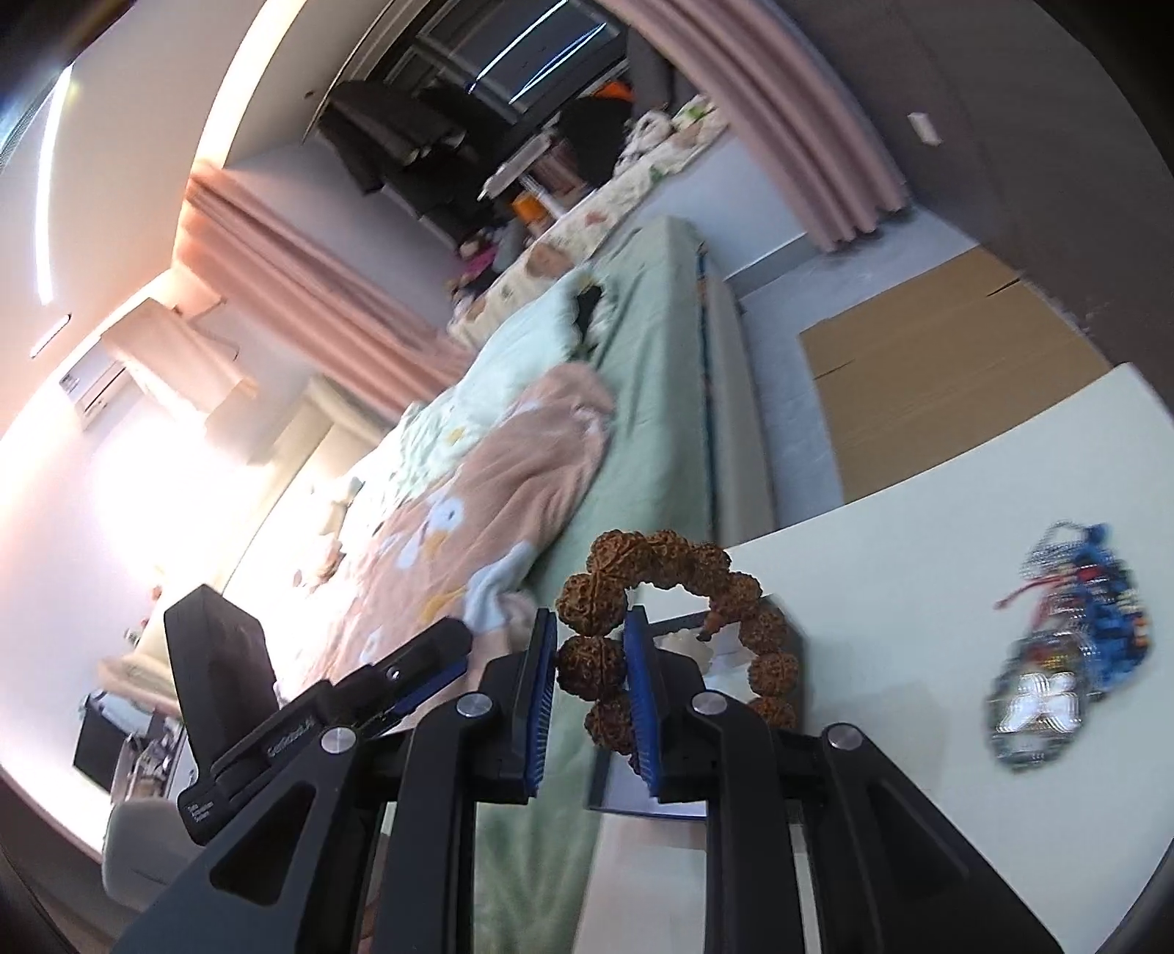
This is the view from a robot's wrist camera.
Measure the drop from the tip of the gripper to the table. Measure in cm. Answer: 16.9 cm
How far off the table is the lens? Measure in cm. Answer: 25.5 cm
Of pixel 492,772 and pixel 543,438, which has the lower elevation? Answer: pixel 543,438
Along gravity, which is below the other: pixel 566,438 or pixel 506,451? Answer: pixel 566,438
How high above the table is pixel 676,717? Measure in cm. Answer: 18.1 cm
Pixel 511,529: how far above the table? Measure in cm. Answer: 3.2 cm
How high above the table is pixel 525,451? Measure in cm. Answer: 4.3 cm
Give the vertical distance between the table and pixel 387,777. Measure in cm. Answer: 21.9 cm
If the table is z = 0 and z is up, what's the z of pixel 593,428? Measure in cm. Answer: 0.0 cm
